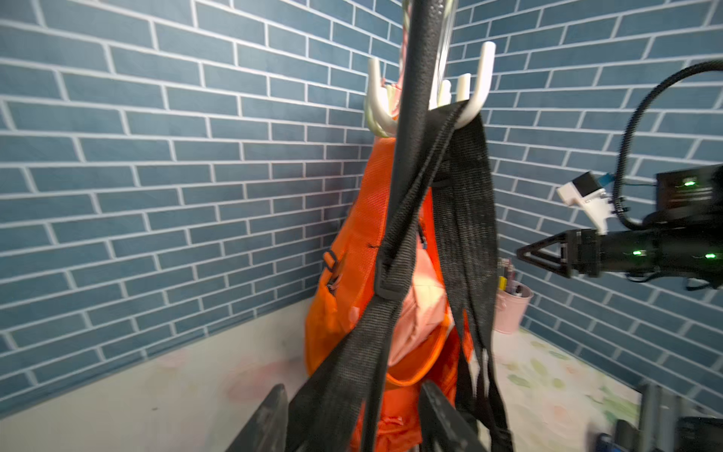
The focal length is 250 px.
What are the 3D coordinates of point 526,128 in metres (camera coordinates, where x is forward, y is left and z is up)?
(0.704, -0.483, 0.296)

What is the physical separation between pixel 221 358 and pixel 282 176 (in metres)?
0.408

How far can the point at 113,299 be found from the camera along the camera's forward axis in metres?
0.499

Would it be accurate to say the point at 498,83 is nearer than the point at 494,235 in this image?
No

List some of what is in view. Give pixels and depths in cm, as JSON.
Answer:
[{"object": "white hook", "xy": [475, 105], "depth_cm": 14.0}]

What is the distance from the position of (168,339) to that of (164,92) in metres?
0.492

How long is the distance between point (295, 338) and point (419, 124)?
0.576 metres

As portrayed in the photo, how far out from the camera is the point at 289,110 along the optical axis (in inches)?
22.99

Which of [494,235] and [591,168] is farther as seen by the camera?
[591,168]

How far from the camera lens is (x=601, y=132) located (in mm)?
597

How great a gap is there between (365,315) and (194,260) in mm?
557

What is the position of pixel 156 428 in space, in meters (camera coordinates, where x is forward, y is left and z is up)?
(0.416, 0.325, -0.287)

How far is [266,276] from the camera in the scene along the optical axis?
2.318 feet

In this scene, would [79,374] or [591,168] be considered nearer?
[79,374]

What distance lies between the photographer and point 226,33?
1.518 ft

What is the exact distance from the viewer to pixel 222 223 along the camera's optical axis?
58.0cm

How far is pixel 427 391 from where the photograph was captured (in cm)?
8.8

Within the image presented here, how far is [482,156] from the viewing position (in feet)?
0.537
